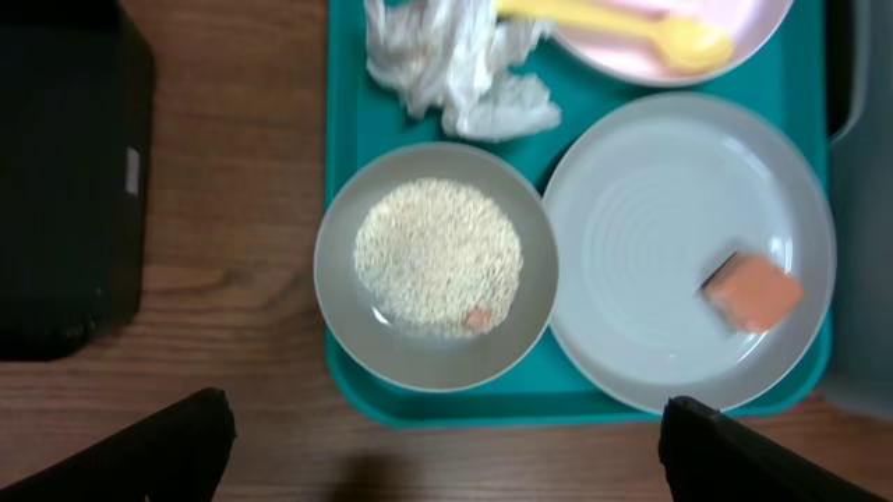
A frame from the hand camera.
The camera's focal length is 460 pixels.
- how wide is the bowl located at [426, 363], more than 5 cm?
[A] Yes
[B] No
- A
